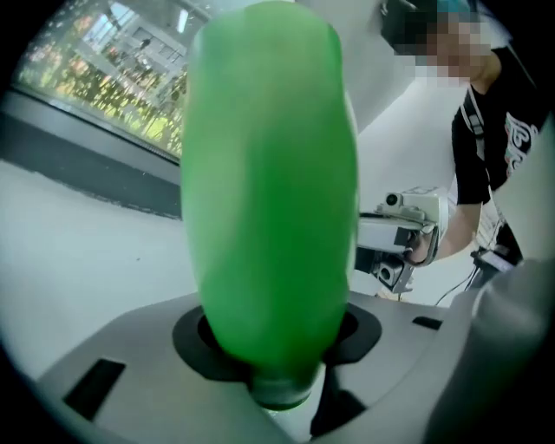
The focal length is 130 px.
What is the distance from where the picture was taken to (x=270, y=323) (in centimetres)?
4.6

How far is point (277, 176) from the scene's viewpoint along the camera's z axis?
39mm

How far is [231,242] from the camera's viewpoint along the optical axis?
0.042 m

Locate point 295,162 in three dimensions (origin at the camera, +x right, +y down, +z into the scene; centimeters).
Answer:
(0.5, -1.8, 3.9)

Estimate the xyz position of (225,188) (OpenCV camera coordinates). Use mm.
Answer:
(-16, -10, 39)

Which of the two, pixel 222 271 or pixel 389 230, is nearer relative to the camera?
pixel 222 271

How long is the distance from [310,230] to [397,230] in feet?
0.369

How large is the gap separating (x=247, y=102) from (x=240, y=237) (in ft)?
0.147

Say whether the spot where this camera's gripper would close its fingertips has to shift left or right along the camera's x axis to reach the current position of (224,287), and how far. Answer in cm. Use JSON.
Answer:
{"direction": "left", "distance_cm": 2.9}

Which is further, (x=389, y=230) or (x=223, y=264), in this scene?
(x=389, y=230)

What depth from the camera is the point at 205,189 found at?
43mm

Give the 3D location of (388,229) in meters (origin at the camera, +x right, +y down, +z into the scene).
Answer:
(0.102, 0.007, 0.100)

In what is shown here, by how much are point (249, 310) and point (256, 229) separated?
33 millimetres

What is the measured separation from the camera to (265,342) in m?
0.049

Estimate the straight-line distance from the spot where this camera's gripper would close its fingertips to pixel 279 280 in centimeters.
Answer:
7.5

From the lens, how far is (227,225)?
4.1cm

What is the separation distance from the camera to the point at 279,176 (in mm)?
39

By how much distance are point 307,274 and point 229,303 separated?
0.034m

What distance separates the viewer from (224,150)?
0.040 metres

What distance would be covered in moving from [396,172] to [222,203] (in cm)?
45.4

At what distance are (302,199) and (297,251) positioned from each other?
1.7 cm

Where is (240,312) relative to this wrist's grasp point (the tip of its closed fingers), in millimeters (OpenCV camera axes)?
(-23, -16, -64)

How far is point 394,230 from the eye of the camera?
9.7cm
